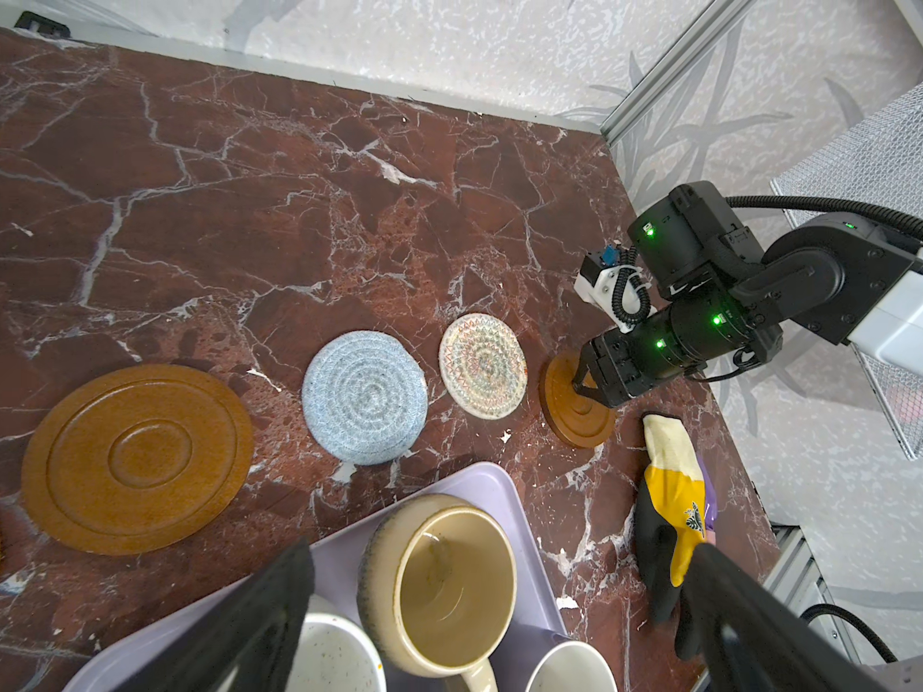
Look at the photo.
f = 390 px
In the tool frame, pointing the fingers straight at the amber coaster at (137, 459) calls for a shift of 226 millimetres left and 83 millimetres down.
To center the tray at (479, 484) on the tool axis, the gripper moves 15 millimetres left and 185 millimetres down.
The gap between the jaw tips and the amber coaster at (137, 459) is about 274 millimetres.
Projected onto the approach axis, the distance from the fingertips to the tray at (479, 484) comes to 210 millimetres.
